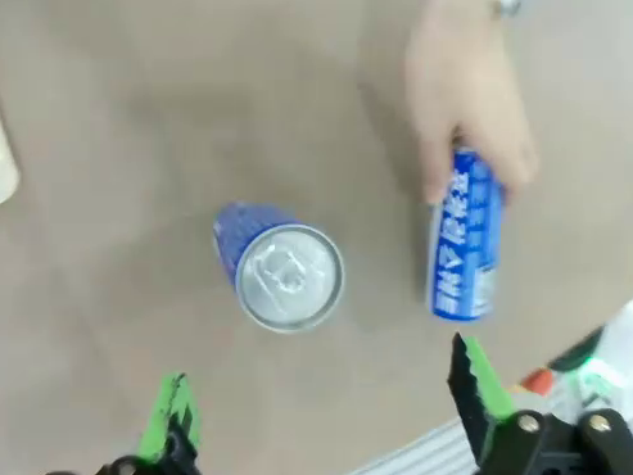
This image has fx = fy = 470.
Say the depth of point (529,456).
8.4 cm
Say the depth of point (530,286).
43.6 cm
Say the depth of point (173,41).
30.5 cm
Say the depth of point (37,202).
29.4 cm
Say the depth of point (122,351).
33.0 cm
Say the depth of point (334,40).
33.9 cm
